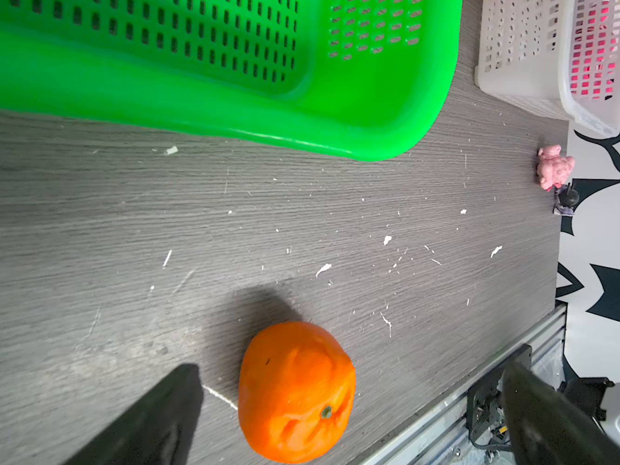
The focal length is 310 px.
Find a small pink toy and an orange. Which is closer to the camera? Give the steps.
Small pink toy: at (554, 169), depth ≈ 49.4 cm
Orange: at (299, 374), depth ≈ 17.6 cm
Comparison: 17.6 < 49.4
Answer: orange
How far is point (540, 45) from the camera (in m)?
0.291
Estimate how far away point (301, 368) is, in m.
0.178
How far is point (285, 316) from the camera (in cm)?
23.0
